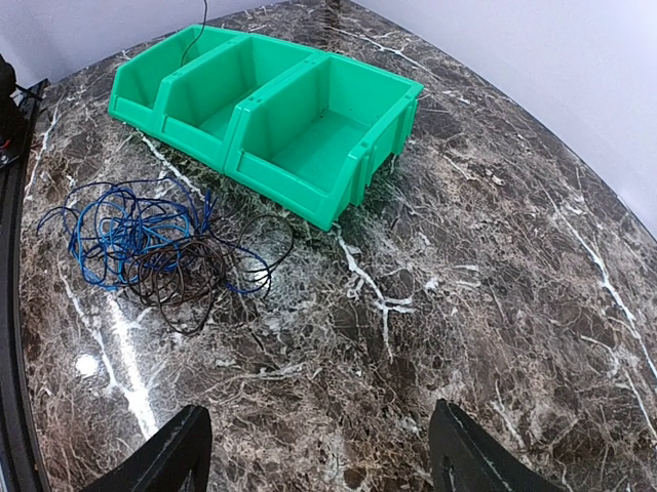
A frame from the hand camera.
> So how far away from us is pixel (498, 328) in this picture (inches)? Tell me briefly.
About 11 inches.
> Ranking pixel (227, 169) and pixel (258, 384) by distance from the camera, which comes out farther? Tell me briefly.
Pixel (227, 169) is the farther one.
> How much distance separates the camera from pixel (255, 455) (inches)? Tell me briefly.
It's about 9 inches away.
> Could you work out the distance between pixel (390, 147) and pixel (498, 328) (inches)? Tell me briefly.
roughly 8 inches
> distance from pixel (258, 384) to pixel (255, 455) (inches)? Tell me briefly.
roughly 2 inches
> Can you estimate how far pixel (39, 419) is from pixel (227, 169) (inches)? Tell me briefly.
About 12 inches.
